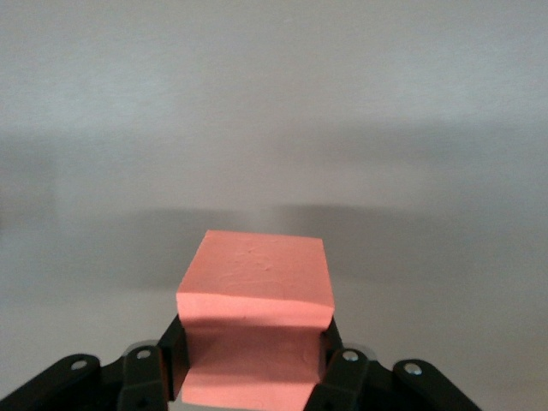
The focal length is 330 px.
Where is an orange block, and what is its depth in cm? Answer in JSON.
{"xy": [255, 306], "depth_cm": 12.7}
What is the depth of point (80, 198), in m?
0.278
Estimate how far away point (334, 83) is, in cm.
25.7
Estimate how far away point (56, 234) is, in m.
0.286
